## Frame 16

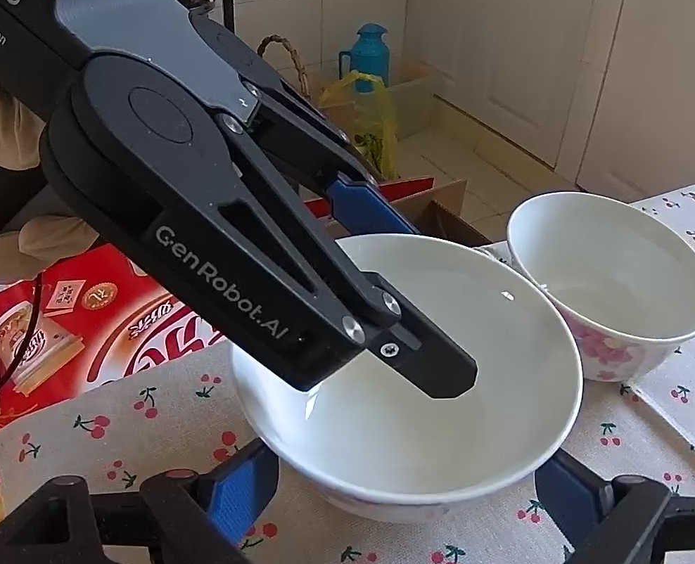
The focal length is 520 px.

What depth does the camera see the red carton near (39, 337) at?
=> around 0.451 m
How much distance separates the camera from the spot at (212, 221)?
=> around 0.091 m
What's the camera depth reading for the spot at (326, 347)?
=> around 0.105 m
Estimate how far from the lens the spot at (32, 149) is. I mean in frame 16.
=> around 0.113 m
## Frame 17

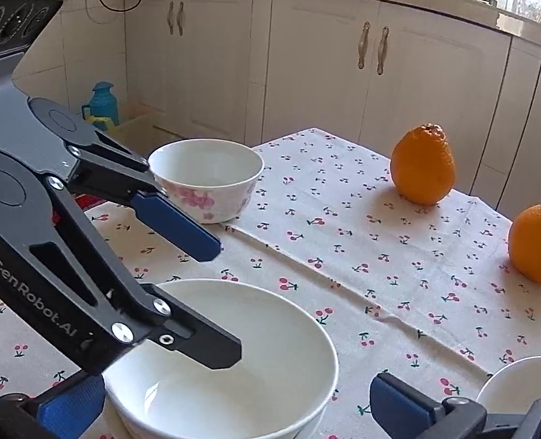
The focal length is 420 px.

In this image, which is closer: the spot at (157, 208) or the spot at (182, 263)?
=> the spot at (157, 208)
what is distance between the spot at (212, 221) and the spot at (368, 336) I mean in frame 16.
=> around 0.049 m
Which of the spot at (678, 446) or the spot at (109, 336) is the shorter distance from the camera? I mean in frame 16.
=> the spot at (678, 446)
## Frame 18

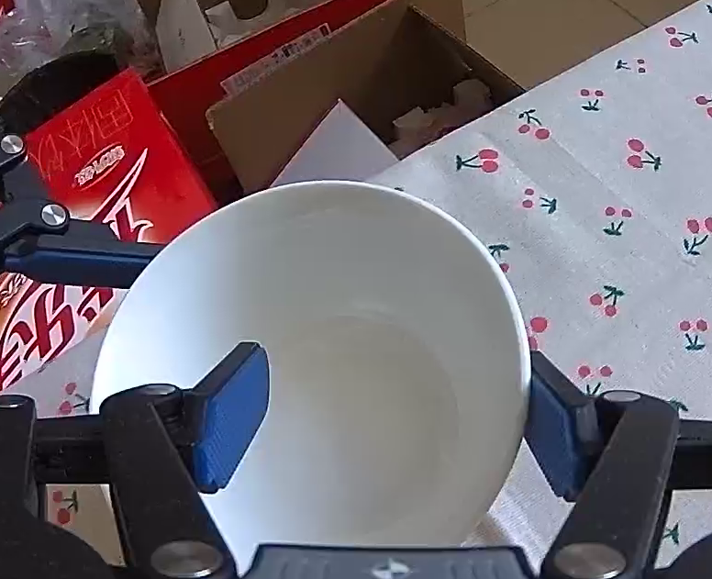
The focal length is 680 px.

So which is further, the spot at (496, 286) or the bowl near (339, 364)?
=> the bowl near (339, 364)
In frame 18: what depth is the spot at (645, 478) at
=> around 0.075 m
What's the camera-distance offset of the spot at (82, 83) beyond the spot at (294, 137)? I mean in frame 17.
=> around 1.088 m
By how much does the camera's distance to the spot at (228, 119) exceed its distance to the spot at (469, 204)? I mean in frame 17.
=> around 1.067 m
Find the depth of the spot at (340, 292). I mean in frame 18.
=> around 0.168 m
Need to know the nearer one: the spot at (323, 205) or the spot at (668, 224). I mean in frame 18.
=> the spot at (323, 205)
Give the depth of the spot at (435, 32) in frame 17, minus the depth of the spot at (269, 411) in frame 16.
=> 0.821 m
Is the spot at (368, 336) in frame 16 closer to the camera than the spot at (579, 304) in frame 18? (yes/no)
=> yes
